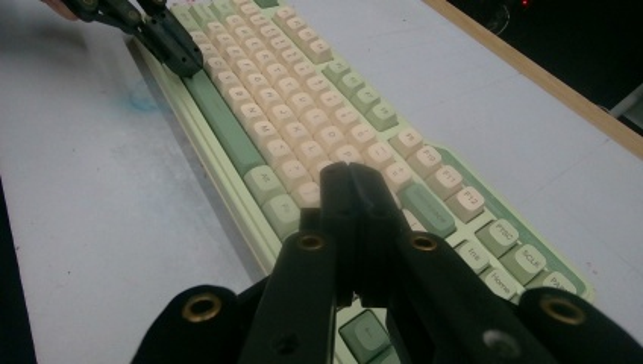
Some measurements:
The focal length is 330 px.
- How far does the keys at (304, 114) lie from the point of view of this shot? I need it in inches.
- It's about 9.2 in away.
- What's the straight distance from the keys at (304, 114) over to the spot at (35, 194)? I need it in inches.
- Looks like 6.6 in.
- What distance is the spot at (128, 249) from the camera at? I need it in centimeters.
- About 18.1 cm from the camera.
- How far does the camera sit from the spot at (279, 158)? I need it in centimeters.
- 20.3 cm from the camera.
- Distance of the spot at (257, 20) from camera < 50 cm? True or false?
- True.
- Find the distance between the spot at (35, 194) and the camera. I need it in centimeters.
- 18.9 cm or so.
